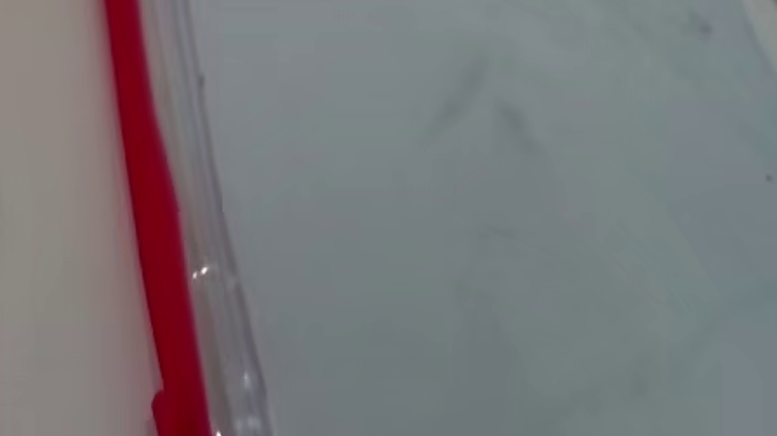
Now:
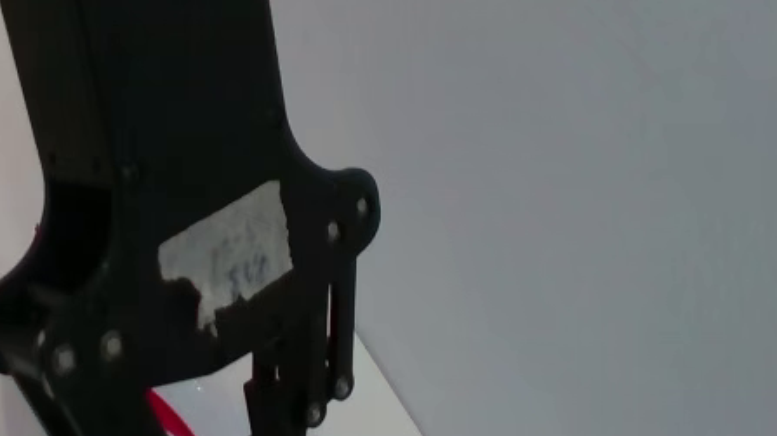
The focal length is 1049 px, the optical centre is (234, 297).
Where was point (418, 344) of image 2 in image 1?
out of view
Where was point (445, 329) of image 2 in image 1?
out of view
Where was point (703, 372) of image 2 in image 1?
out of view
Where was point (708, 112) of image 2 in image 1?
out of view
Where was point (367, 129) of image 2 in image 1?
out of view
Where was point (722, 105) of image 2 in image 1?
out of view
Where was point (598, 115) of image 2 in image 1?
out of view
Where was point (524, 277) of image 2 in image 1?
out of view
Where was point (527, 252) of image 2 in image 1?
out of view
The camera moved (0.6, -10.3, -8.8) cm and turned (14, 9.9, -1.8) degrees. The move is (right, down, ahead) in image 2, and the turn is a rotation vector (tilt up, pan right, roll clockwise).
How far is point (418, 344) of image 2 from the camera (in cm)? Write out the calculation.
In image 1: out of view, so can't triangulate
Depth ≈ 50.6 cm
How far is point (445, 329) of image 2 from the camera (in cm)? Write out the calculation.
In image 1: out of view, so can't triangulate
Depth ≈ 49.3 cm
